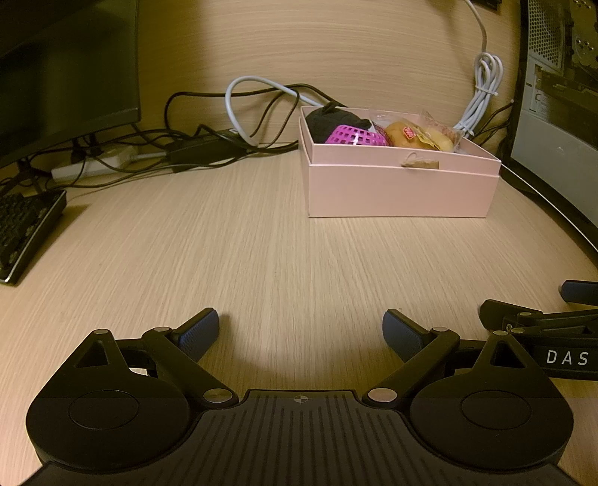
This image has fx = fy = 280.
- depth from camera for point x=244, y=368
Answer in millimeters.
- 135 millimetres
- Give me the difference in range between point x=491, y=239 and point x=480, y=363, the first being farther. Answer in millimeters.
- 162 millimetres
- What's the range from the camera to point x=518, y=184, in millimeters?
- 326 millimetres
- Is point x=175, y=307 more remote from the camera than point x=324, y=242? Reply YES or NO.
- NO
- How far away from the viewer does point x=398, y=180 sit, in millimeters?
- 227 millimetres
